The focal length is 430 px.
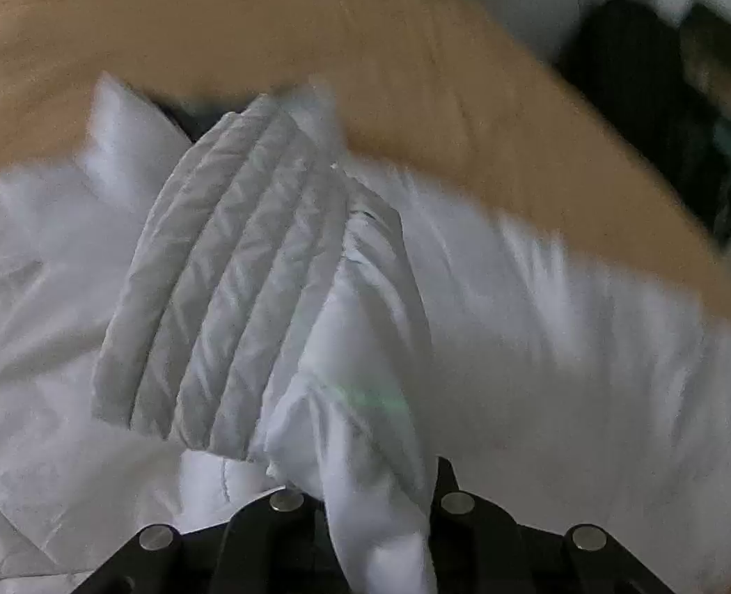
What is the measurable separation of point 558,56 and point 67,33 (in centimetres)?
180.7

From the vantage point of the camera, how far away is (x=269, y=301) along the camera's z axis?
3.79 inches

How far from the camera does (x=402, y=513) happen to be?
7.5 centimetres

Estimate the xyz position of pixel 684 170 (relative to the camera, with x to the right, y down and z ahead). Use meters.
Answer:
(1.203, -0.479, 1.239)

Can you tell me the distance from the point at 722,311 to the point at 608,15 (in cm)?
139.3

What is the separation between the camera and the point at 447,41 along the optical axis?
0.704m

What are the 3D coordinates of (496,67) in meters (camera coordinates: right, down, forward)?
(0.239, -0.425, 0.685)

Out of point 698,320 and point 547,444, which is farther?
point 698,320

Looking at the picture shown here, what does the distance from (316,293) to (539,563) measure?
76mm

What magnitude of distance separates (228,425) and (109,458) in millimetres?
96

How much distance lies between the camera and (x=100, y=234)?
203 millimetres

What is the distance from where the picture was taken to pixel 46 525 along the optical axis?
0.374 ft

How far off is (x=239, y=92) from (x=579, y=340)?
377 millimetres

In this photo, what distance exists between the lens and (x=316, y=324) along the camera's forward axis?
0.309 ft

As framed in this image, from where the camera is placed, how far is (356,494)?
0.076 meters

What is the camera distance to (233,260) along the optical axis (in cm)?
9.7

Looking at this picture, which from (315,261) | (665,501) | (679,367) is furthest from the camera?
(679,367)

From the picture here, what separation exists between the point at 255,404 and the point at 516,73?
2.685 ft

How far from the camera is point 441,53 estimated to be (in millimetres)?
642

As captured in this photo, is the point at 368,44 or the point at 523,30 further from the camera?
the point at 523,30

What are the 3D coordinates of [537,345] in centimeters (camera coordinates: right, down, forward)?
(10.1, 2.8, 23.6)

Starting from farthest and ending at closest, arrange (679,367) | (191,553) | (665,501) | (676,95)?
(676,95), (679,367), (665,501), (191,553)
